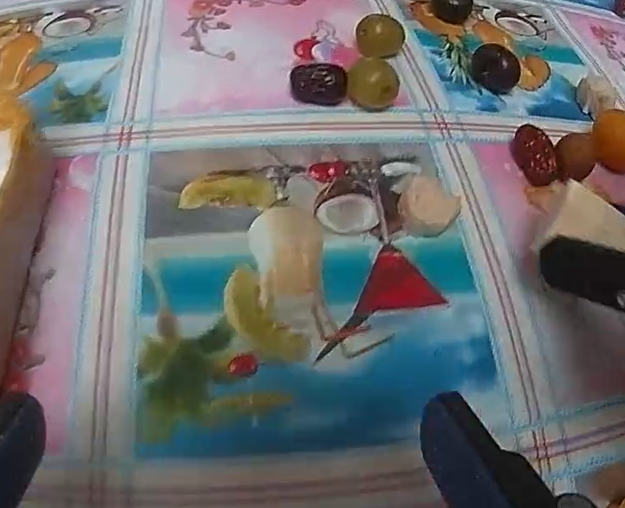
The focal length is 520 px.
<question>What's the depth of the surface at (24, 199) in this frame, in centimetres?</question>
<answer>15.8</answer>
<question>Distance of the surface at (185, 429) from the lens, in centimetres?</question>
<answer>14.8</answer>
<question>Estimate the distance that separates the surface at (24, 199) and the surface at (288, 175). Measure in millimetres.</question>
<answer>102</answer>
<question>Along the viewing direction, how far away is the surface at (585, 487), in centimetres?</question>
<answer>14.8</answer>
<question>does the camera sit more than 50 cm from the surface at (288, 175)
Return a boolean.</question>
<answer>false</answer>
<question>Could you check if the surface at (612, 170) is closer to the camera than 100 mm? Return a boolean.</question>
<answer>false</answer>
